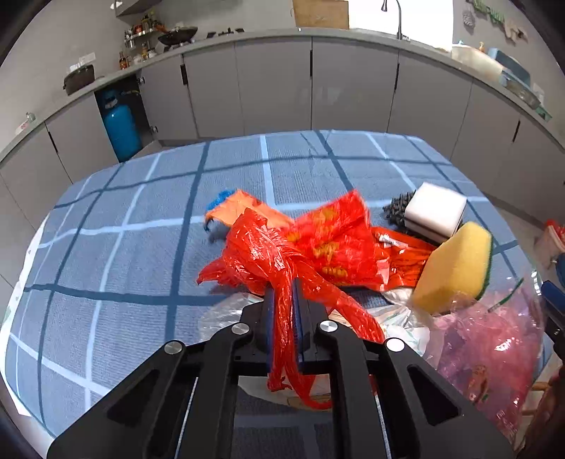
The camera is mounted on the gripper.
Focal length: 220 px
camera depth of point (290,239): 142 millimetres
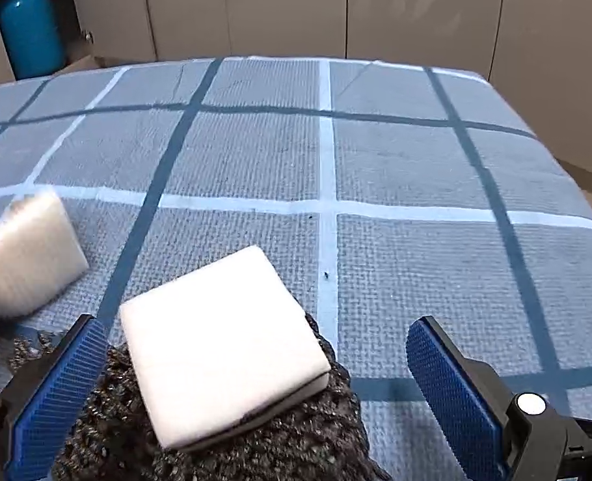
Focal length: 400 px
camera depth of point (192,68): 355 millimetres
